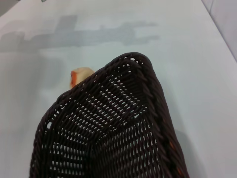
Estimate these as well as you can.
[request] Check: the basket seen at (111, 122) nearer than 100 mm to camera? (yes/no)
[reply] No
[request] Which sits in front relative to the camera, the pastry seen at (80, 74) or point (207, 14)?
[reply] The pastry seen at (80, 74), it seems.
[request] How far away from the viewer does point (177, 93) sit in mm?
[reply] It's 430 mm away.
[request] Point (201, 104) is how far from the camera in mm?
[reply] I'd say 409 mm.
